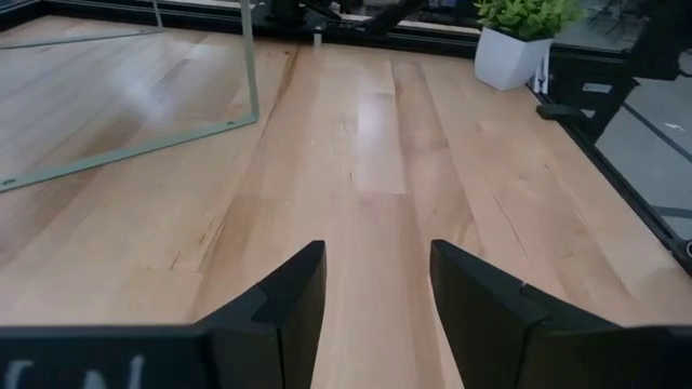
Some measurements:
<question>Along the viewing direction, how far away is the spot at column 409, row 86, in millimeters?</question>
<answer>About 450 millimeters.</answer>
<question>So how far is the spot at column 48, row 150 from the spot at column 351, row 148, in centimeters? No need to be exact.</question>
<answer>About 25 centimeters.</answer>
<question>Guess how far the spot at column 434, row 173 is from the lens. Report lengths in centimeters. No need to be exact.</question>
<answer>About 31 centimeters.</answer>
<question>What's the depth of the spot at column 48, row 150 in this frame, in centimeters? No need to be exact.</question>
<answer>About 28 centimeters.</answer>
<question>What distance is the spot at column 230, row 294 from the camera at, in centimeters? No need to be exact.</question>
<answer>About 20 centimeters.</answer>
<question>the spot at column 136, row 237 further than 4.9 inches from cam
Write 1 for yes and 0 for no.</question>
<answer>1</answer>
